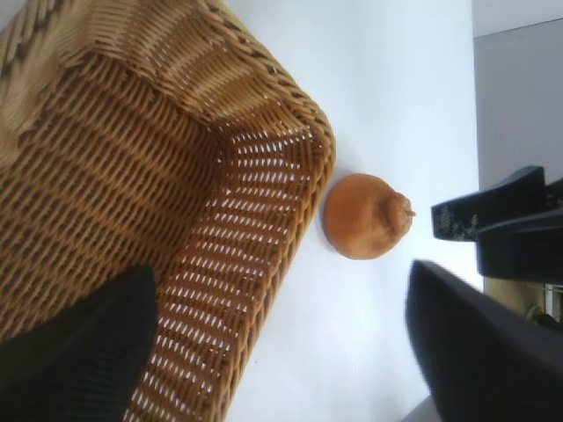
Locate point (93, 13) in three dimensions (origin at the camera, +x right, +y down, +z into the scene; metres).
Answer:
(-0.101, -0.097, 0.239)

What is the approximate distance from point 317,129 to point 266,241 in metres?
0.08

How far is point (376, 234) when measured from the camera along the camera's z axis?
445 mm

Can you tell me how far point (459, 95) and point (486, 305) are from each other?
0.61 meters

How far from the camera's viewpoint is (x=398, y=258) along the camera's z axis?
55.7cm

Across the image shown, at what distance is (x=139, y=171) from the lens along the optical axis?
11.93 inches

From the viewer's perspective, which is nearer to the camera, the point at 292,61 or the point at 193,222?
the point at 193,222

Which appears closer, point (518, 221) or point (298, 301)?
point (518, 221)

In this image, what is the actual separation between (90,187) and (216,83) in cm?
10.1

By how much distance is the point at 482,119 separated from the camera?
93.7 cm

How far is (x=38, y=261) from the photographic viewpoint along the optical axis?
10.32 inches

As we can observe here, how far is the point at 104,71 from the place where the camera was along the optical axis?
0.28 meters

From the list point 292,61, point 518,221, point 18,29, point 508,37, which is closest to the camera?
point 18,29

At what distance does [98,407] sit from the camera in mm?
89

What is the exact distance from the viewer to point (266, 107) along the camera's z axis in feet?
0.96

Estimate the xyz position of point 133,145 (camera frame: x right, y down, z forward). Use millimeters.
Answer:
(-100, -35, 296)

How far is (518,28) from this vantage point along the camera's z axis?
2.743 ft

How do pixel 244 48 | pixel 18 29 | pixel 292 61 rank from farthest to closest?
1. pixel 292 61
2. pixel 244 48
3. pixel 18 29

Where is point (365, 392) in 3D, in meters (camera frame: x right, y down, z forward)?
(0.090, 0.221, 0.522)

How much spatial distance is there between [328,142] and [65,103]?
0.16m

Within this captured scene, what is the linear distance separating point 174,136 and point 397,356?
0.41 meters

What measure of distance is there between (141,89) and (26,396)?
0.26 m

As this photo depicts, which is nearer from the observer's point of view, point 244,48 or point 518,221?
point 518,221
